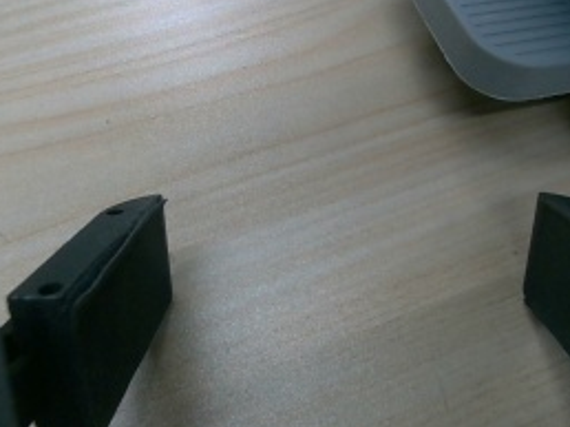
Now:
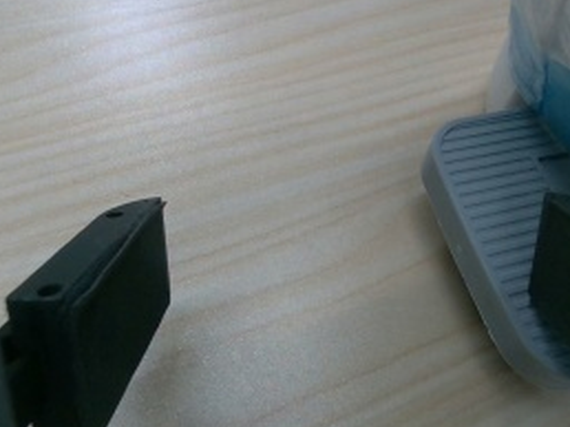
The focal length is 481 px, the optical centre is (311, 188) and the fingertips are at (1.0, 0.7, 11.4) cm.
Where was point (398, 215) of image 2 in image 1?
[373, 12]
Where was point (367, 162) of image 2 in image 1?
out of view
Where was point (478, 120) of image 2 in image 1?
out of view
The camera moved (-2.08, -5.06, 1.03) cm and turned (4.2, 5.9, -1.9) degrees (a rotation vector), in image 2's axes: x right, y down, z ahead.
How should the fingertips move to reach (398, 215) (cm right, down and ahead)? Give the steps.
In image 1: (373, 12)
Lens distortion: small
Without the rotation = (373, 12) rotated by (-4.2, -5.9, 1.9) degrees = (327, 54)
Parallax in y = 54 - 215 = -161 px
Pixels from centre = 54 - 188 = -134 px
Depth = (focal length · move down - pixels from centre · move ahead) / parallax = (481 · (-5.06) - (-134) · 1.03) / (-161) = (-2433.86 - (-138.02)) / (-161) = -2295.84 / (-161) = 14.3 cm
Right of the camera = (x - centre x) · depth / focal length = (398 - 311) · 14.3 / 481 = 2.6 cm
Down from the camera = (y - centre y) · depth / focal length = (215 - 188) · 14.3 / 481 = 0.8 cm
From the fingertips = (right, down, depth) - fingertips = (2.6, 0.8, 14.3) - (1.0, 0.7, 11.4) = (1.6, 0.1, 2.9) cm
Between the fingers? no
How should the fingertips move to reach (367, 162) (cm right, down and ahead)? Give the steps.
In image 1: out of view, so can't triangulate
Depth ≈ 15.1 cm
Right of the camera = (x - centre x) · depth / focal length = (367 - 311) · 15.1 / 481 = 1.8 cm
Down from the camera = (y - centre y) · depth / focal length = (162 - 188) · 15.1 / 481 = -0.8 cm
From the fingertips = (right, down, depth) - fingertips = (1.8, -0.8, 15.1) - (1.0, 0.7, 11.4) = (0.8, -1.5, 3.7) cm
Between the fingers? no
